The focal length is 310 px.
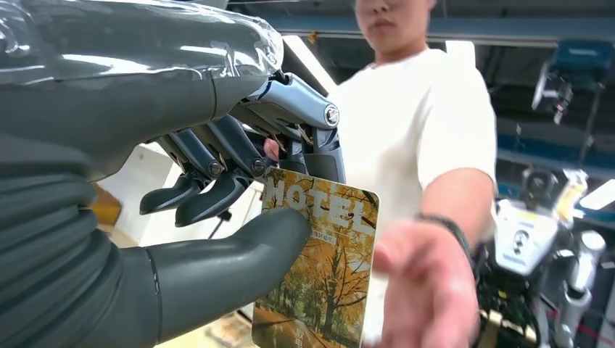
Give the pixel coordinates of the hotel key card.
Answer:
(317, 268)

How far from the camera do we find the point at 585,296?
1.498 meters

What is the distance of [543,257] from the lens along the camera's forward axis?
1.581 m

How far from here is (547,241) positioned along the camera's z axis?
62.14 inches
